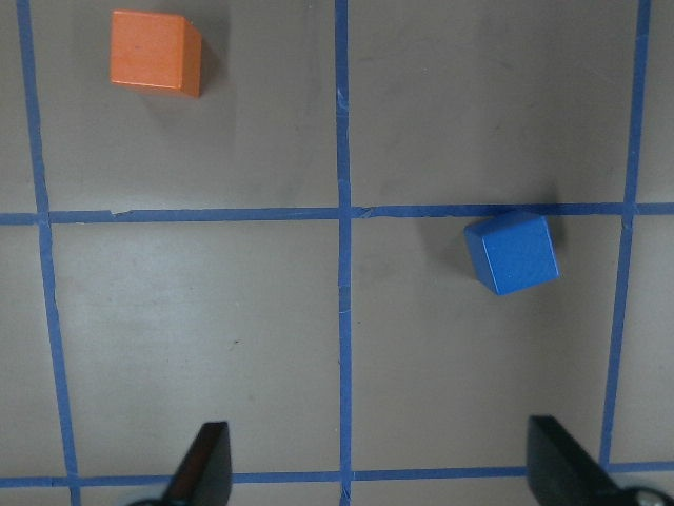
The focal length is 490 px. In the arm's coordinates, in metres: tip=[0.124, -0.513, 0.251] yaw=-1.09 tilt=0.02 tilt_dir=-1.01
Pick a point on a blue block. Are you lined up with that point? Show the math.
Blue block: pixel (511, 250)
Spot straight below the gripper: (347, 289)
Offset right in the image ≈ 0.117 m
Offset up in the image ≈ 0.035 m
Image right, in the arm's axes = (cos(yaw), sin(yaw)) = (cos(-1.09), sin(-1.09)) = (0.462, -0.887)
Image up, in the arm's axes = (-sin(yaw), cos(yaw)) = (0.887, 0.462)
Move = offset right · image right + offset up · image up = 0.117 · (0.462, -0.887) + 0.035 · (0.887, 0.462) = (0.085, -0.088) m
New position = tip + move = (0.124, -0.513) + (0.085, -0.088) = (0.209, -0.601) m
Length of the move = √(0.085² + (-0.088)²) = 0.122 m
Lined up (within 0.02 m)? 0.122 ≥ 0.02, so no
